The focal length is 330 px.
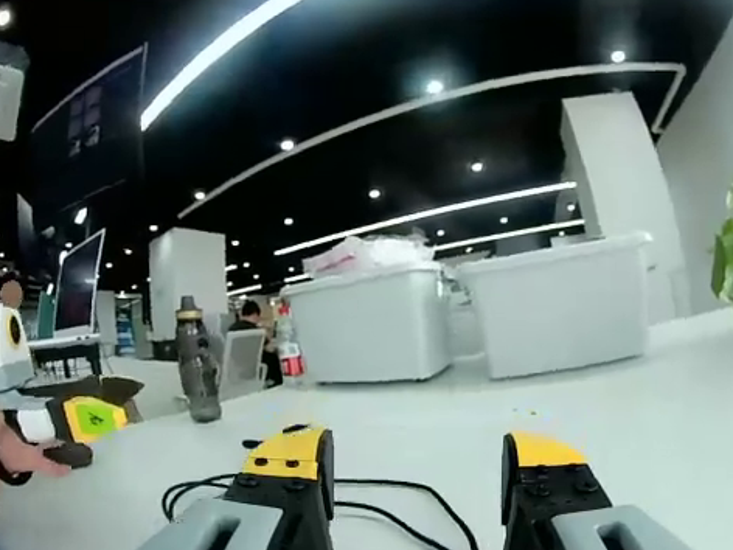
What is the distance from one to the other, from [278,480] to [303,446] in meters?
0.02

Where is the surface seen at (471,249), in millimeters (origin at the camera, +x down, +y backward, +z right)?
(-415, -5066, 1667)

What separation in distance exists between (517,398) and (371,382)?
16.76 inches

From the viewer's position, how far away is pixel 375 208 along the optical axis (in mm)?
5056

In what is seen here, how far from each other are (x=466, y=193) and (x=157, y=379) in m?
4.56

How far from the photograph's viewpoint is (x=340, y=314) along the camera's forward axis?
0.80 metres

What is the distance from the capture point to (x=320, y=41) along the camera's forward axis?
2073mm

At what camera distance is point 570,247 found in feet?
1.67

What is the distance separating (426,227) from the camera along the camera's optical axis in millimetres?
5364

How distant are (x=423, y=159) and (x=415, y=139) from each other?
0.45m

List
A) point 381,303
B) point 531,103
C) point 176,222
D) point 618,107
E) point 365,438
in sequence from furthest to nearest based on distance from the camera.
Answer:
point 176,222 → point 531,103 → point 618,107 → point 381,303 → point 365,438

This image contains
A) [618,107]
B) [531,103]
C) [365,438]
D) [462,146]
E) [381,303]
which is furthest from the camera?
[462,146]

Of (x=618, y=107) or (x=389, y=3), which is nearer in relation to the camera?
(x=389, y=3)

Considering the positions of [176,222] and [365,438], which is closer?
[365,438]

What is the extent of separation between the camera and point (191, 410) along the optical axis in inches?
21.75

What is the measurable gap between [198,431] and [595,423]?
0.62m

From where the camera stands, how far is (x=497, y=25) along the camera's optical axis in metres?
1.80

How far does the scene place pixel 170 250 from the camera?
4.14m

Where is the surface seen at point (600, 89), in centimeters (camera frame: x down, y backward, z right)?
(-187.5, -224.3, 219.9)

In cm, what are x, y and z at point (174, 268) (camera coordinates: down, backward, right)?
(-9.5, -405.1, -270.9)

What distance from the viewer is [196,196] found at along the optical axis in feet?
12.94

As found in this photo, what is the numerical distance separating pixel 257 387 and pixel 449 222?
414.7 cm

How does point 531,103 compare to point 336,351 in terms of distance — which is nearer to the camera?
point 336,351
